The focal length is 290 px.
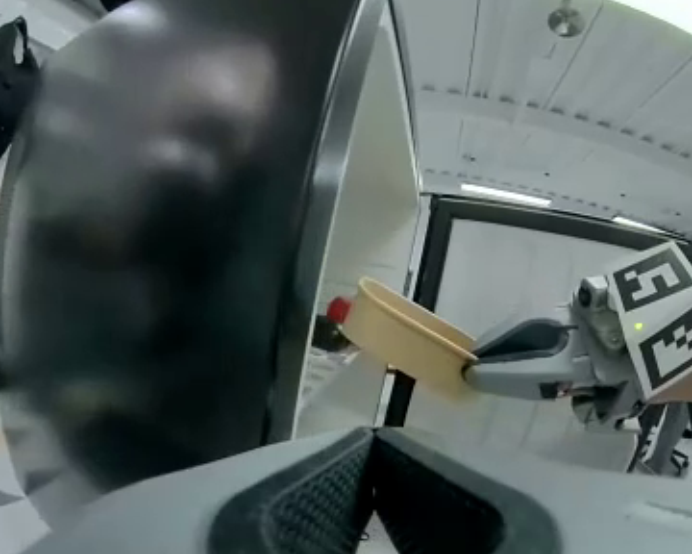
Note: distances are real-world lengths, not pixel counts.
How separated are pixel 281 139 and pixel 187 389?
0.303ft

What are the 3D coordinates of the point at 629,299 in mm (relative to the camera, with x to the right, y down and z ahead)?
(195, 14, 148)

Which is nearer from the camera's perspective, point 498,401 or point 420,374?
point 420,374

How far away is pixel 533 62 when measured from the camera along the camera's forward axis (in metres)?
1.695

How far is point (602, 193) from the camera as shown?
313.1 centimetres

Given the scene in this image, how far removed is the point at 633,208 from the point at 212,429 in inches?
194.23

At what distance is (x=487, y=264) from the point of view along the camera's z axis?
40.4 centimetres

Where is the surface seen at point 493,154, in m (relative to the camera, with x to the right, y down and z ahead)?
(1.870, -1.601, 3.323)

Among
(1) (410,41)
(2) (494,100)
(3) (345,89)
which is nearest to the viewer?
(3) (345,89)

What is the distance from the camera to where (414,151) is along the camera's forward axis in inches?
10.46

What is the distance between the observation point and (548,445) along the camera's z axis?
1.078ft

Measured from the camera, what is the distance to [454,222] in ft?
1.402

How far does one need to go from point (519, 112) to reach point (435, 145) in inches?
57.03

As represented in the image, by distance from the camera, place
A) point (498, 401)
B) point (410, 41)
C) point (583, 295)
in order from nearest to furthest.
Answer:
point (583, 295), point (498, 401), point (410, 41)

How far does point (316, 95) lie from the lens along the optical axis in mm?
84

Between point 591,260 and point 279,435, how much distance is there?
17.72 inches

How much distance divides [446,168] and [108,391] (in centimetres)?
456.3

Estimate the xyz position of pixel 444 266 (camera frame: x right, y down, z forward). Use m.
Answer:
(0.151, -0.017, 0.428)

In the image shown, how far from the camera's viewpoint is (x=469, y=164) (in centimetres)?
371.2

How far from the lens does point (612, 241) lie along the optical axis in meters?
0.315

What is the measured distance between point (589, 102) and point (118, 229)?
10.514ft

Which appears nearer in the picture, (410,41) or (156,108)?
(156,108)

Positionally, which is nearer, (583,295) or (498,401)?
(583,295)
